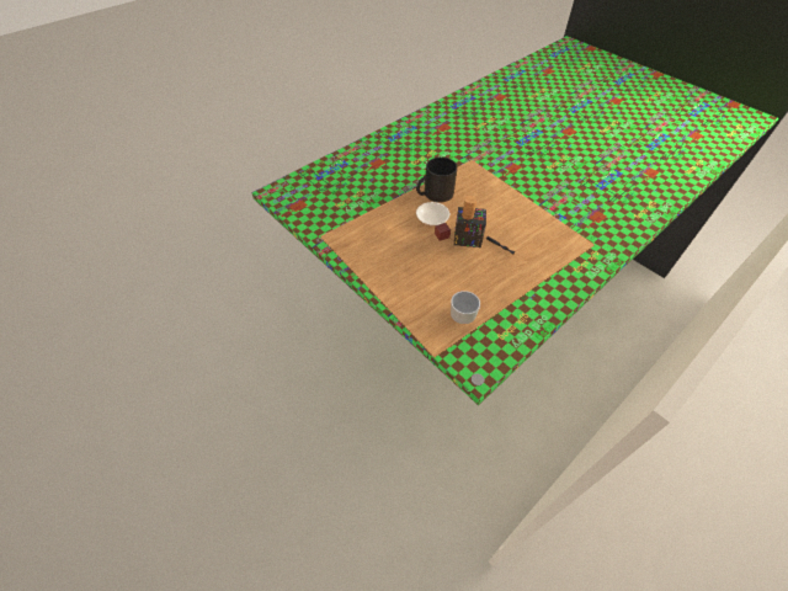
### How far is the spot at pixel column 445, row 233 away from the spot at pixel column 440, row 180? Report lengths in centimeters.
Approx. 14.9 centimetres.

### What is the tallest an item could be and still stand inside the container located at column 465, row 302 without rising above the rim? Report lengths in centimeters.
Approx. 3.4 centimetres.

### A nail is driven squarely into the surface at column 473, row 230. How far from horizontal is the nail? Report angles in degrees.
Approx. 0°.

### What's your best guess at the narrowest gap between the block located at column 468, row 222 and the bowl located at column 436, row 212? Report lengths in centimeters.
Approx. 2.4 centimetres.

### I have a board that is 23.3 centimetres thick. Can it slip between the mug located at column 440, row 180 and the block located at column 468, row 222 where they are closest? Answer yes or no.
No.

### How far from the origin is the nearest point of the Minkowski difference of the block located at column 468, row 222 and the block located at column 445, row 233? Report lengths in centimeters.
Approx. 1.0 centimetres.

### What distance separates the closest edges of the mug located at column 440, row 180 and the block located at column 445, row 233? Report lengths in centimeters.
Approx. 10.7 centimetres.

